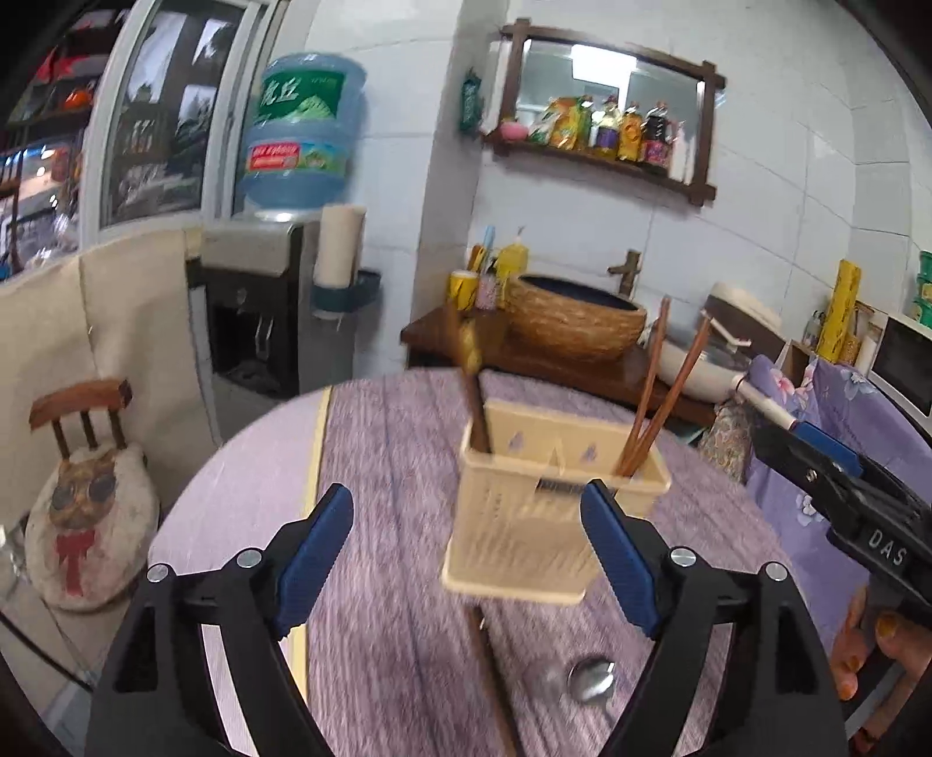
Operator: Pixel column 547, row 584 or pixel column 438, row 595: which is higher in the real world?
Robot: Pixel column 547, row 584.
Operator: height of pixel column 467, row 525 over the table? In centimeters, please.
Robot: About 9.0cm.
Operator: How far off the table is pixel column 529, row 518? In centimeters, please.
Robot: About 11.0cm.
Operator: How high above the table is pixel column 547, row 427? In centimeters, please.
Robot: About 14.2cm.
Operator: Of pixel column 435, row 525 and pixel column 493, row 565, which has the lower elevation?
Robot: Pixel column 435, row 525.
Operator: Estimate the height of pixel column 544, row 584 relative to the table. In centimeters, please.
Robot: About 2.6cm.
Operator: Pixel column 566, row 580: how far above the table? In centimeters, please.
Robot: About 3.4cm.
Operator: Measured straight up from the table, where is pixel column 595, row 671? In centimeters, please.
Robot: About 1.9cm.
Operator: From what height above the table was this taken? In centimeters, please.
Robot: About 28.1cm.
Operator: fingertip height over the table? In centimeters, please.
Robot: About 19.0cm.
